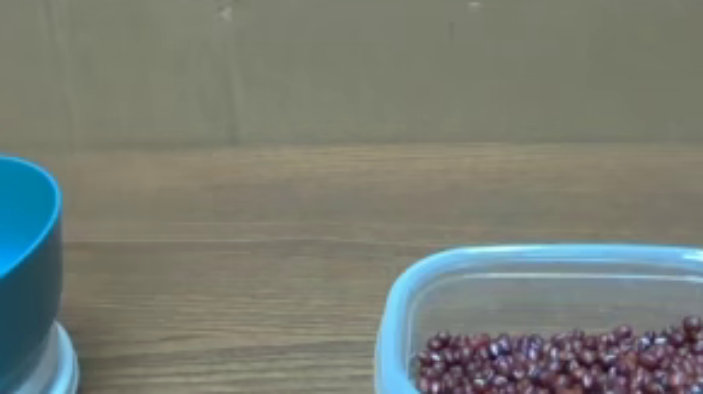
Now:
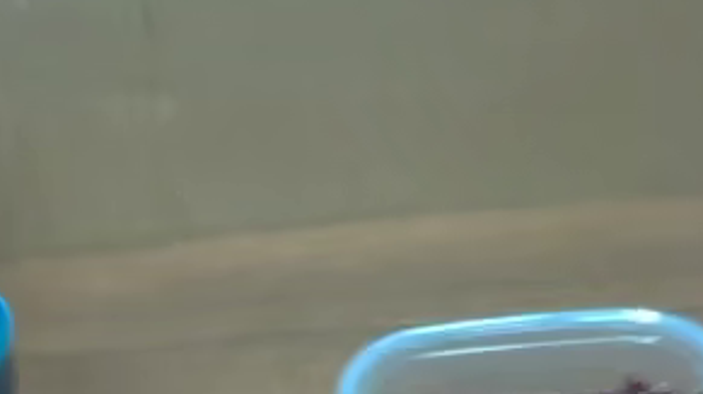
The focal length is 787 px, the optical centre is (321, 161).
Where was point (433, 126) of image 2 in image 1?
[496, 49]
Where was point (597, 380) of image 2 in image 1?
[652, 317]
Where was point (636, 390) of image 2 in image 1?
[691, 332]
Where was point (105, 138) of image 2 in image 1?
[158, 33]
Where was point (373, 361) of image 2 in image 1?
[423, 278]
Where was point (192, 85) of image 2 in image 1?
out of view
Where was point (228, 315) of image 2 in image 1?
[271, 220]
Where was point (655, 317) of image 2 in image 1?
out of view
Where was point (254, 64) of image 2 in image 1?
out of view
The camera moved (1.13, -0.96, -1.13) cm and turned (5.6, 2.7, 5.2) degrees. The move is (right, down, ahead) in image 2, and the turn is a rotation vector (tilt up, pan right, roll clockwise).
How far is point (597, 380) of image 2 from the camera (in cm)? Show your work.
Same point in image 1: (652, 317)
Lens distortion: small
With the camera's turn undone = (652, 317) rotated by (-5.6, -2.7, -5.2) degrees = (632, 365)
Shift in x = 632 - 597 = 35 px
Pixels from centre = 632 - 321 = 311 px
Depth = (focal length × move right - pixels from centre × move ahead) / shift = (787 × 1.13 - 311 × (-1.13)) / 35 = (889.31 - (-351.43)) / 35 = 1240.74 / 35 = 35.4 cm
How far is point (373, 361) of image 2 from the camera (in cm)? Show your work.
Same point in image 1: (423, 278)
Lens distortion: small
With the camera's turn undone = (423, 278) rotated by (-5.6, -2.7, -5.2) degrees = (401, 349)
Shift in x = 401 - 373 = 28 px
Pixels from centre = 401 - 321 = 80 px
Depth = (focal length × move right - pixels from centre × move ahead) / shift = (787 × 1.13 - 80 × (-1.13)) / 28 = (889.31 - (-90.4)) / 28 = 979.71 / 28 = 35.0 cm
